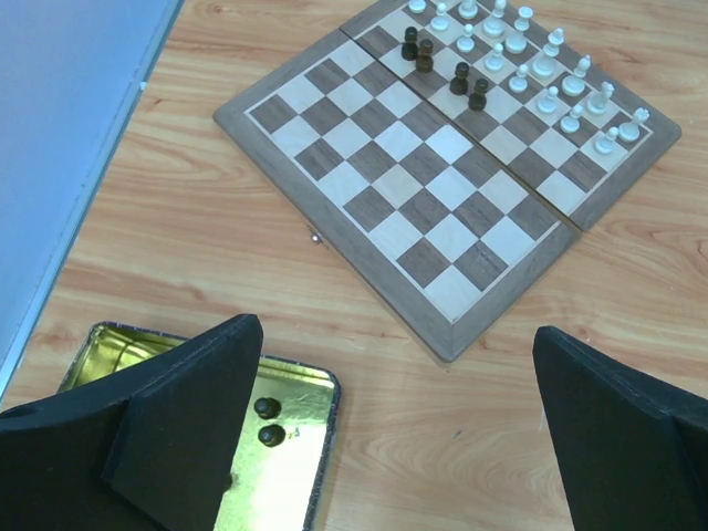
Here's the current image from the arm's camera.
What is the fingertip distance to the board at (439, 212)? Roughly is fine.
Approx. 237 mm
I'd like the distance from the camera to the white pawn at (518, 82). Roughly is fine.
Approx. 417 mm
tool tip to the shiny yellow tray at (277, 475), distance please
Roughly is fine.
Approx. 232 mm
Give me the side offset to the white pawn at (518, 82), measured from the fingertips. Roughly is fine.
Right by 100 mm
